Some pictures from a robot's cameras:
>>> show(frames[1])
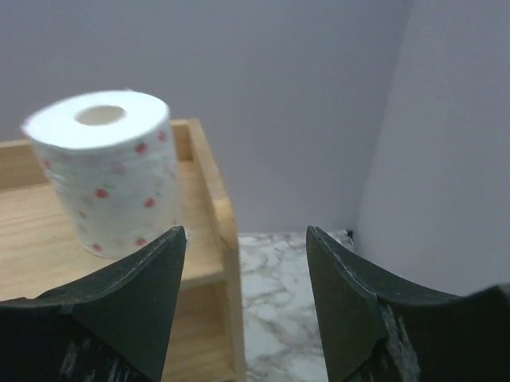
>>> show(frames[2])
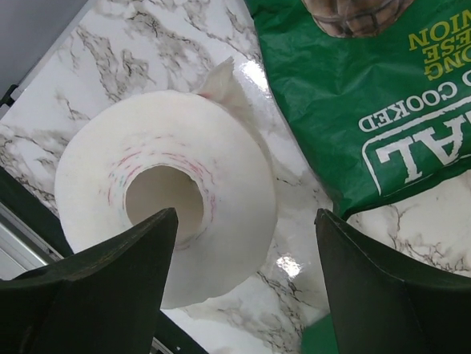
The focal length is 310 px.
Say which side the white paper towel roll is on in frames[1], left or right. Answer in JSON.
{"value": "left"}

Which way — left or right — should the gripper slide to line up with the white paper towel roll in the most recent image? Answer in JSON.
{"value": "left"}

